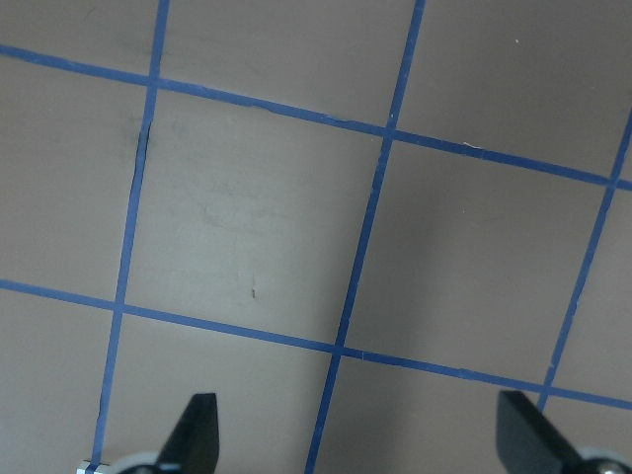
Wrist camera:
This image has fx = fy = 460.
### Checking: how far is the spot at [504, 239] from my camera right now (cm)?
48 centimetres

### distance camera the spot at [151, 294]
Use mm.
488 millimetres

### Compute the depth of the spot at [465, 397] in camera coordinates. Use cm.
51 centimetres

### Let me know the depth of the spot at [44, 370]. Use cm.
50 centimetres

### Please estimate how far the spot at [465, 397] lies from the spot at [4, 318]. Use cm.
51 centimetres

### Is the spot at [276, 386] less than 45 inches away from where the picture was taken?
yes

